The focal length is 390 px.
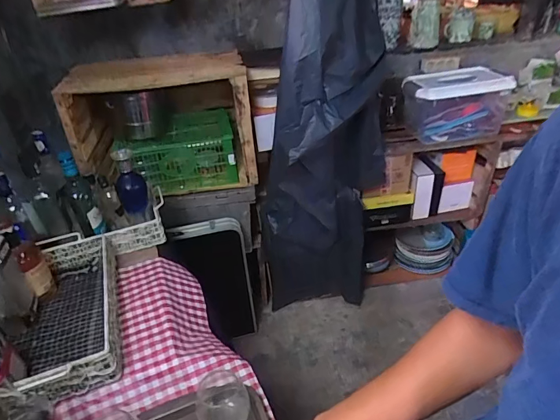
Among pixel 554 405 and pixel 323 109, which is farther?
pixel 323 109

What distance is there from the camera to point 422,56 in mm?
1558

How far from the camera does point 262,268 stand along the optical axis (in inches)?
65.11

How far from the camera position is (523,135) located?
1.563 m

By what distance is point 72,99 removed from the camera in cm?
116.4

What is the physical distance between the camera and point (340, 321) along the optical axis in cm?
170.2

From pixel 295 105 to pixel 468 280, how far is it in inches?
37.40

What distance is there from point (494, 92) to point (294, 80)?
2.656 feet

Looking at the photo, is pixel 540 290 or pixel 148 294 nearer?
pixel 540 290

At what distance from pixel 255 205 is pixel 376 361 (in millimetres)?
778

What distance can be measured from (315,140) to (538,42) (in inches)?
45.82

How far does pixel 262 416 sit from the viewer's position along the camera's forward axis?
2.315 feet

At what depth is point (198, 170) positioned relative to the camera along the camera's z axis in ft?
4.585

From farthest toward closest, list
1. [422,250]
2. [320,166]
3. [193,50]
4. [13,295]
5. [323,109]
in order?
[422,250]
[193,50]
[320,166]
[323,109]
[13,295]

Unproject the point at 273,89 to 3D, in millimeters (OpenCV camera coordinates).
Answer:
(-21, -407, 1321)

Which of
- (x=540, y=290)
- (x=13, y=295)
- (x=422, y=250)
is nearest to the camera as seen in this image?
(x=540, y=290)

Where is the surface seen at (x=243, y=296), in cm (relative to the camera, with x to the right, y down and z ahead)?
(-15.3, 36.6, 165.5)

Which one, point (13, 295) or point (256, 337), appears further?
point (256, 337)

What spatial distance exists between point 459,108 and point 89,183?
129.4cm

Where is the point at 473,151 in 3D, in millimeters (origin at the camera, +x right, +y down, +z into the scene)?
(786, -236, 1590)

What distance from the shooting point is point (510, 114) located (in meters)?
1.592

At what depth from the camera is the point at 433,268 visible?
184.5cm

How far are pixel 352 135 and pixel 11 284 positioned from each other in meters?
1.034
